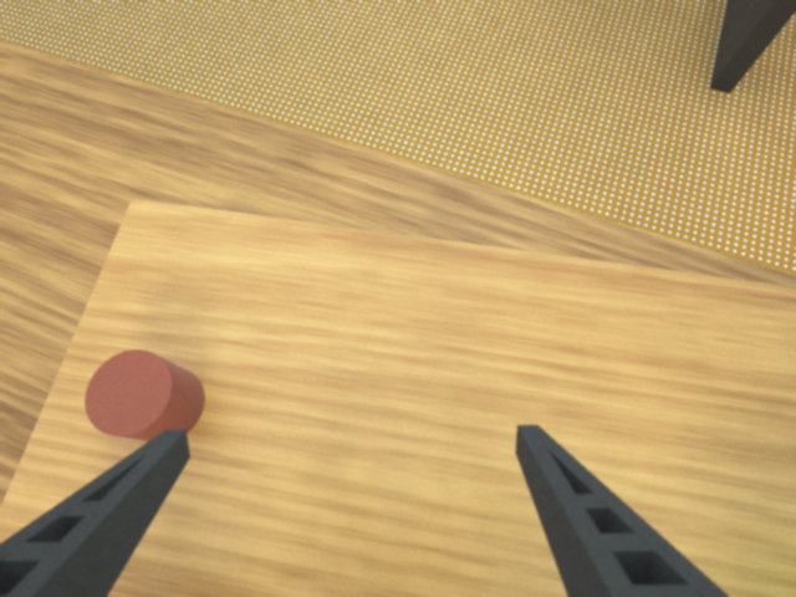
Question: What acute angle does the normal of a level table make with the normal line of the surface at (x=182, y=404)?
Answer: 90°

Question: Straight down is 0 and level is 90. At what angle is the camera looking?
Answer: 21°

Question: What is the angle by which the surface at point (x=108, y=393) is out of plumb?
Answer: 90°

